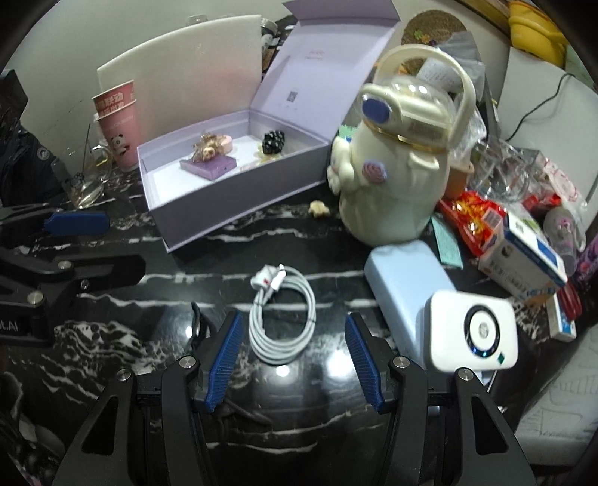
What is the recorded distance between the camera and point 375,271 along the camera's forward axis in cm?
18.7

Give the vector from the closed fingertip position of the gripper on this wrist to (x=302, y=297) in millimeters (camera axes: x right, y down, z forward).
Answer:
(6, -1, 67)

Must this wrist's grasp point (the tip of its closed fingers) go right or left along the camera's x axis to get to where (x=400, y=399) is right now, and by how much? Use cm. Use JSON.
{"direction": "right", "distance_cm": 3.3}

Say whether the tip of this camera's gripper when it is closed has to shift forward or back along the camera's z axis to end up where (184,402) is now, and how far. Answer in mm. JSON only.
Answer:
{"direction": "back", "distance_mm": 73}

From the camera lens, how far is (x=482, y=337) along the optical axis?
0.117 m

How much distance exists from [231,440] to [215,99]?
48.2 centimetres

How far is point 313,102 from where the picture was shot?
0.871 ft

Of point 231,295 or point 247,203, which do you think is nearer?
point 231,295

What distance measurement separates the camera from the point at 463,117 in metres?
0.109

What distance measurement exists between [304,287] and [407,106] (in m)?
0.165

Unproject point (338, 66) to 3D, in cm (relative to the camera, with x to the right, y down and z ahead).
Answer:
(6.0, -25.4, 22.9)

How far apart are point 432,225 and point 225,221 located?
25.6 cm

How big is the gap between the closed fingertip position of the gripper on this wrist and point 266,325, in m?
0.059

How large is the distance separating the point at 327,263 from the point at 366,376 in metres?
0.145

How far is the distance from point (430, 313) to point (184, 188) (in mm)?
326

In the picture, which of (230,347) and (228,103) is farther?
(228,103)

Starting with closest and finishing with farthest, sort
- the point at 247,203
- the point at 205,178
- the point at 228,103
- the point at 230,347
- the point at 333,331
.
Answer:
the point at 230,347
the point at 333,331
the point at 247,203
the point at 205,178
the point at 228,103

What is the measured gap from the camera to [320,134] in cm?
26.5

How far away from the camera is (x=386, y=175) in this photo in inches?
6.08

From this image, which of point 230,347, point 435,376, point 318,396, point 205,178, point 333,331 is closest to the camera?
point 435,376

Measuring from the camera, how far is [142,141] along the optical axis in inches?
13.65

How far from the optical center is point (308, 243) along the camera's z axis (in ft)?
0.769

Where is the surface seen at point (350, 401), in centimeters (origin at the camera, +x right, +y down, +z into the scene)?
(4.1, 10.6, 14.0)

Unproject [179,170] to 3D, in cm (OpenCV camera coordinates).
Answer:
(-18.9, -14.0, 32.7)

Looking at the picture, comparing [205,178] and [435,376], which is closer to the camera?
[435,376]

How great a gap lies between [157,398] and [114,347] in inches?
6.02

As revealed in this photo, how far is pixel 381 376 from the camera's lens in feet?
0.230
